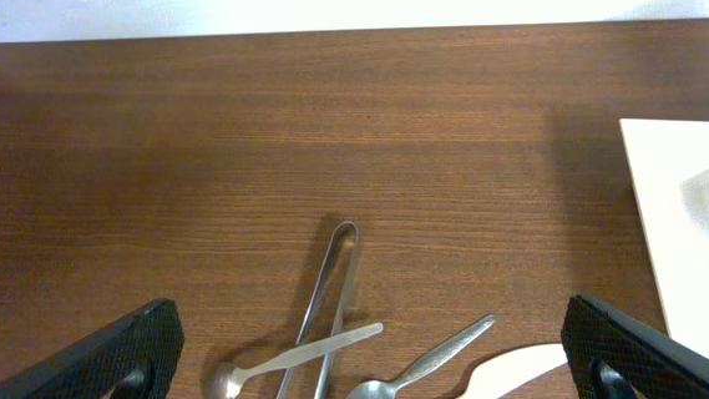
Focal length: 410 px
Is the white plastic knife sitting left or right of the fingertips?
right
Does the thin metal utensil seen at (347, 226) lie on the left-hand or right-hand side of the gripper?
left
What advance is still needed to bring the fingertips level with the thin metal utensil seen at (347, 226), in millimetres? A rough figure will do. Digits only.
217
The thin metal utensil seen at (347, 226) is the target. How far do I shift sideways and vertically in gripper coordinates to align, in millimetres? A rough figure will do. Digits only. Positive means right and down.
[-24, 116]
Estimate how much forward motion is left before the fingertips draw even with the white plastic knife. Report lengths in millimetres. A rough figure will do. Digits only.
126
